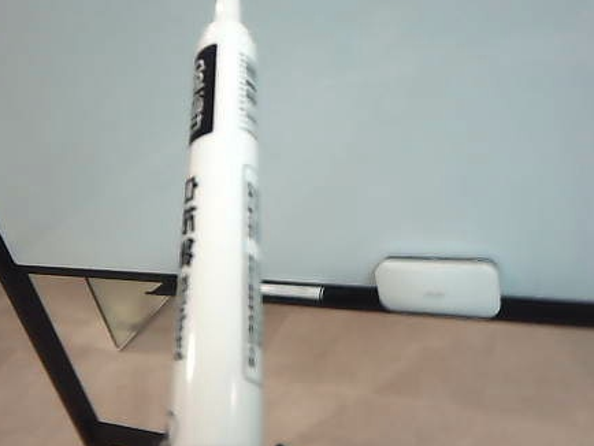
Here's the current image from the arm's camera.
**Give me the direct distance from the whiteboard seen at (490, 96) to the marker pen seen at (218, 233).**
Close to 516 mm.

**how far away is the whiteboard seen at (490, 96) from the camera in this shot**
572 mm from the camera.

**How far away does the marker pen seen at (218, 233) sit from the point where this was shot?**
The camera is 106 mm from the marker pen seen at (218, 233).

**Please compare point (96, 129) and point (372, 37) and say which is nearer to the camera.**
Point (372, 37) is the nearer one.

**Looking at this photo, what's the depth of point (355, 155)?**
657 mm from the camera.

